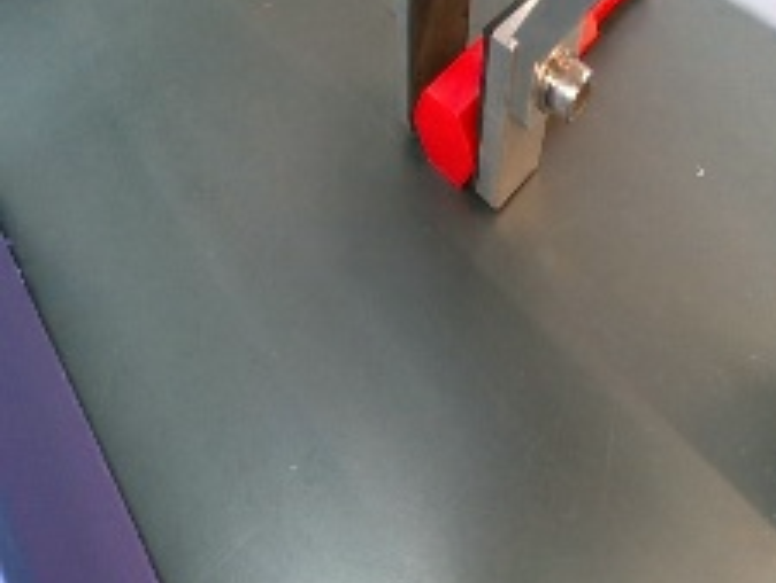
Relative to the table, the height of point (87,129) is 0.0cm.
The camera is 11.1cm above the table.
